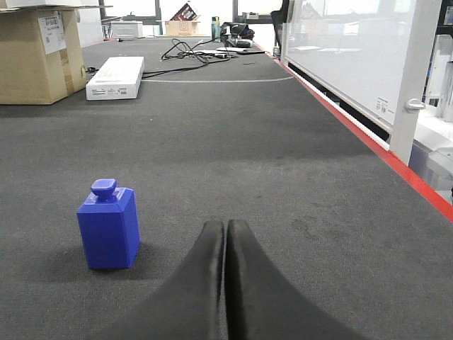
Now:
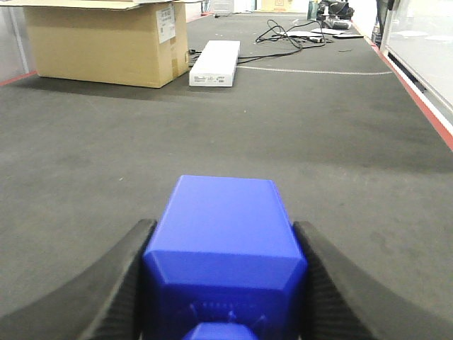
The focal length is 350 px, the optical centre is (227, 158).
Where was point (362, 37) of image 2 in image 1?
[264, 53]
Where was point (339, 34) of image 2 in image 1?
[242, 51]
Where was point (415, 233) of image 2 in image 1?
[336, 214]
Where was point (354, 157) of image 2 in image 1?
[268, 151]
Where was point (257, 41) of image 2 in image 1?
[163, 58]
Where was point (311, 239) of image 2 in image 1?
on the gripper
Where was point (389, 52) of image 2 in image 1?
[289, 62]
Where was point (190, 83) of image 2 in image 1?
[88, 97]
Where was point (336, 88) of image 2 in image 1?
[244, 93]
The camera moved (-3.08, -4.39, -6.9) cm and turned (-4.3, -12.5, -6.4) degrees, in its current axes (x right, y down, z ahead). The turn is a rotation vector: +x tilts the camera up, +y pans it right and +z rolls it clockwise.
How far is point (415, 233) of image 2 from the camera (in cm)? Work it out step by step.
In image 1: (336, 214)
Lens distortion: small
Without the rotation = (336, 214) rotated by (4.3, 12.5, 6.4) degrees = (419, 209)
Parallax in y = 209 - 233 = -24 px
Pixels from centre = 209 - 158 = 51 px
Depth = (focal length * move down - pixels from centre * move ahead) / parallax = (350 * (-4.39) - 51 * (-6.9)) / (-24) = (-1536.5 - (-351.9)) / (-24) = -1184.6 / (-24) = 49.4 cm
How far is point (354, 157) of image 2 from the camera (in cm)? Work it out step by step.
In image 1: (268, 151)
Lens distortion: small
Without the rotation = (268, 151) rotated by (4.3, 12.5, 6.4) degrees = (351, 133)
Parallax in y = 133 - 157 = -24 px
Pixels from centre = 133 - 158 = -25 px
Depth = (focal length * move down - pixels from centre * move ahead) / parallax = (350 * (-4.39) - (-25) * (-6.9)) / (-24) = (-1536.5 - 172.5) / (-24) = -1709 / (-24) = 71.2 cm
